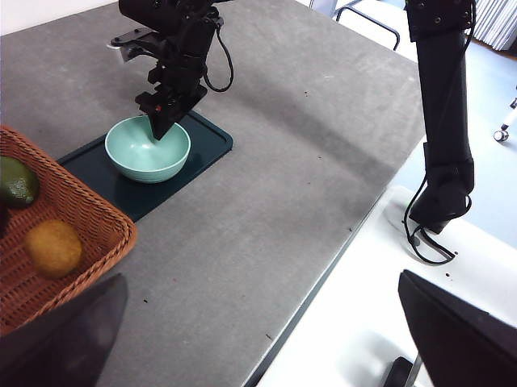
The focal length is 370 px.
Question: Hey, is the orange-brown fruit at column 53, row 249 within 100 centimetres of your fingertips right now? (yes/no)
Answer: Yes.

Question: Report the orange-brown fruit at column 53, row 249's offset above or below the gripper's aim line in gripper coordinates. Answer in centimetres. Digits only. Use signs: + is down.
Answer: 13

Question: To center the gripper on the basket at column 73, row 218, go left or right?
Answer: left

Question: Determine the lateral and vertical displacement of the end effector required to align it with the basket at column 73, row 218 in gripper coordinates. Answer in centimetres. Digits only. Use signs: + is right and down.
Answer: [-25, 13]

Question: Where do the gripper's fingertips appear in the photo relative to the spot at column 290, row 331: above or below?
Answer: Above.

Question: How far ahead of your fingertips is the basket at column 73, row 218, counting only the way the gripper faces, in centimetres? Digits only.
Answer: 34

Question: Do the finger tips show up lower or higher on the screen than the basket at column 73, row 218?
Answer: Lower.

